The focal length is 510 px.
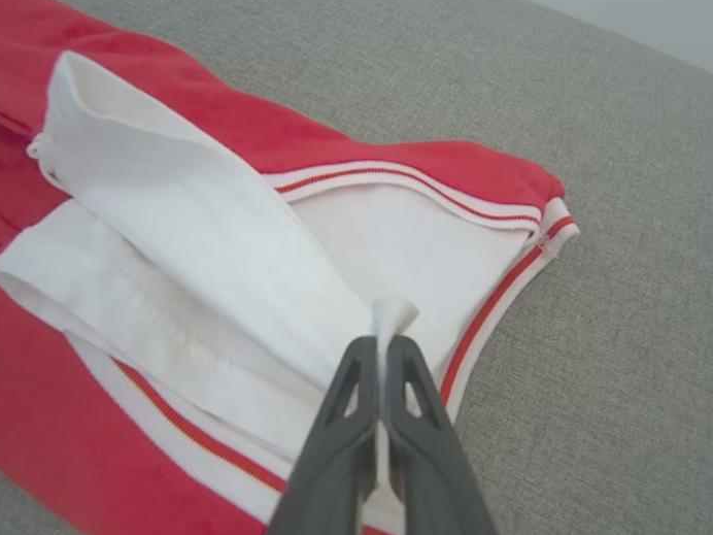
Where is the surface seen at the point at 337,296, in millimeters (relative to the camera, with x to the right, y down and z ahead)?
(-5, 8, 131)

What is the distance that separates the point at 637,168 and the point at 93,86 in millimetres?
221

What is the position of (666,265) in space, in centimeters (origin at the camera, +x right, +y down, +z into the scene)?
(12.7, -0.1, 19.7)

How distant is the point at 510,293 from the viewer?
177mm

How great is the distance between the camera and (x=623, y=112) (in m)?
0.26

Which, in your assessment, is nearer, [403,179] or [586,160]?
[403,179]

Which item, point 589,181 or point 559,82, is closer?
point 589,181

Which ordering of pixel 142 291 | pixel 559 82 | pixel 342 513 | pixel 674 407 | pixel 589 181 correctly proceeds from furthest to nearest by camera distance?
pixel 559 82 → pixel 589 181 → pixel 674 407 → pixel 142 291 → pixel 342 513

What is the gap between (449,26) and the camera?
29.1 centimetres

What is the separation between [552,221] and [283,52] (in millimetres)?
160

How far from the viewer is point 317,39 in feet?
0.87

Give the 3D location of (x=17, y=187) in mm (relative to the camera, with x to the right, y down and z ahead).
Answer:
(-122, -29, 192)

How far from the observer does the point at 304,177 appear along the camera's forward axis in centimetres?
17.0

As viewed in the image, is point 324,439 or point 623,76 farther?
point 623,76

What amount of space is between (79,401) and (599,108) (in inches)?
10.28

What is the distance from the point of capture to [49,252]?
140 mm

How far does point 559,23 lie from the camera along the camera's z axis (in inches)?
12.47

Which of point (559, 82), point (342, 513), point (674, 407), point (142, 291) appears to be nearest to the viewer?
point (342, 513)

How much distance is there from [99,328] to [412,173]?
0.334 ft

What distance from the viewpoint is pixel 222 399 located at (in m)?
0.14

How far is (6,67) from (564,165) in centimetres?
23.0

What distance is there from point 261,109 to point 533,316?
128 mm

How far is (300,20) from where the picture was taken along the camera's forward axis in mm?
275
